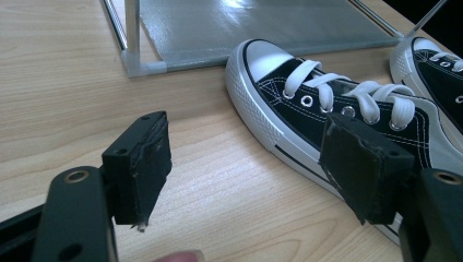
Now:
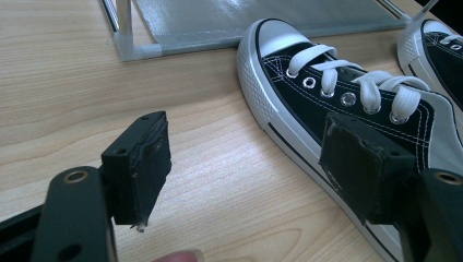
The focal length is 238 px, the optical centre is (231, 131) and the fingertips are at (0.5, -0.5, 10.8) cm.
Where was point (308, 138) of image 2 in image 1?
[310, 149]
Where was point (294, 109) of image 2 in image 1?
[294, 125]
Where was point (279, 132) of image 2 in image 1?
[278, 146]
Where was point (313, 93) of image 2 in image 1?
[313, 110]
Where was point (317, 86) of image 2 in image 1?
[315, 104]
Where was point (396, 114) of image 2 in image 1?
[396, 122]
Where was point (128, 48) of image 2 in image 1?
[135, 65]
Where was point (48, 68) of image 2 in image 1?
[60, 84]
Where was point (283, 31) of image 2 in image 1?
[270, 50]
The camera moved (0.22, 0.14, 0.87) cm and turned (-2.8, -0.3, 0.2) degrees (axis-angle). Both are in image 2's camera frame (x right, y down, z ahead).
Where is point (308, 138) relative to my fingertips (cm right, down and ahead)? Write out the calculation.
In image 1: (310, 149)
Lens distortion: small
With the camera's turn undone = (310, 149) rotated by (2.8, 0.3, -0.2) degrees = (311, 137)
Shift in x = 311 − 308 = 3 px, too small to triangulate
Depth ≈ 17.8 cm
Right of the camera = (x − centre x) × depth / focal length = (308 − 231) × 17.8 / 238 = 5.8 cm
Down from the camera = (y − centre y) × depth / focal length = (138 − 131) × 17.8 / 238 = 0.5 cm
Offset = (right, down, depth) − fingertips = (5.8, 0.5, 17.8) − (0.5, -0.5, 10.8) = (5.3, 1.0, 7.0) cm
If I closed now, would that point be between the fingertips? no
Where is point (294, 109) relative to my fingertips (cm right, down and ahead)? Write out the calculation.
In image 1: (294, 125)
Lens distortion: small
With the camera's turn undone = (294, 125) rotated by (2.8, 0.3, -0.2) degrees = (295, 113)
Shift in y = 113 − 109 = 4 px, too small to triangulate
Depth ≈ 18.9 cm
Right of the camera = (x − centre x) × depth / focal length = (294 − 231) × 18.9 / 238 = 5.0 cm
Down from the camera = (y − centre y) × depth / focal length = (109 − 131) × 18.9 / 238 = -1.7 cm
Offset = (right, down, depth) − fingertips = (5.0, -1.7, 18.9) − (0.5, -0.5, 10.8) = (4.5, -1.2, 8.1) cm
If I closed now, would that point be between the fingertips? no
